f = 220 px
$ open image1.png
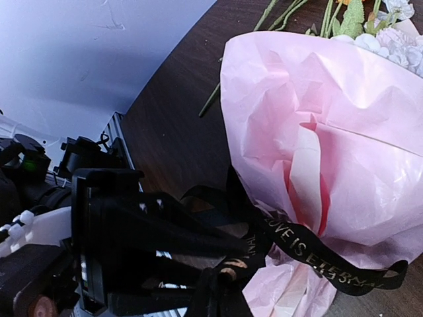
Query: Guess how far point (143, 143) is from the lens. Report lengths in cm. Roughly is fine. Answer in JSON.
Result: {"result_cm": 46}
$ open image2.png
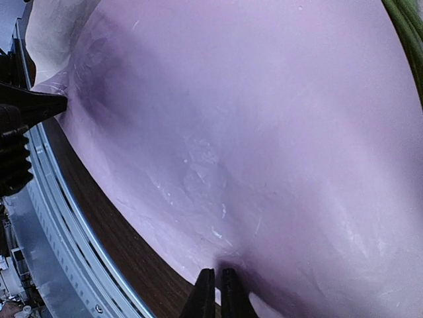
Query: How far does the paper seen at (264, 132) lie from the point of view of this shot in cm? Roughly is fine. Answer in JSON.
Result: {"result_cm": 8}
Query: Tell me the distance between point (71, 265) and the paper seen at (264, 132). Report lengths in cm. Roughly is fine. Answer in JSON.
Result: {"result_cm": 24}
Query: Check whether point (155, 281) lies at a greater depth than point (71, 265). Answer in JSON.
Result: {"result": false}
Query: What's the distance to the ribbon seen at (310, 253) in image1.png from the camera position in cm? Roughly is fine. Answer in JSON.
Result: {"result_cm": 13}
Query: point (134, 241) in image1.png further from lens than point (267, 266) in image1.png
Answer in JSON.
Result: {"result": false}
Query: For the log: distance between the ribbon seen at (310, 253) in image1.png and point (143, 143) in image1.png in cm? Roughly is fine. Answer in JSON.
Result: {"result_cm": 40}
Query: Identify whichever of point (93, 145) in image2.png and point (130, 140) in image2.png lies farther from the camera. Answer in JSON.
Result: {"result": "point (93, 145) in image2.png"}
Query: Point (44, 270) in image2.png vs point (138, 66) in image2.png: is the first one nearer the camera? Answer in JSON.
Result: {"result": false}
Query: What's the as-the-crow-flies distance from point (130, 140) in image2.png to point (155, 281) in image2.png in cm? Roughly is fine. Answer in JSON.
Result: {"result_cm": 9}
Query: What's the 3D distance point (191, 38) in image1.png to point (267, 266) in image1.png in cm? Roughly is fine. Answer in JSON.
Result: {"result_cm": 50}
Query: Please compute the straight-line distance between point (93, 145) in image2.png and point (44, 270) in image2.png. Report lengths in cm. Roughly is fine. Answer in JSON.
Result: {"result_cm": 34}
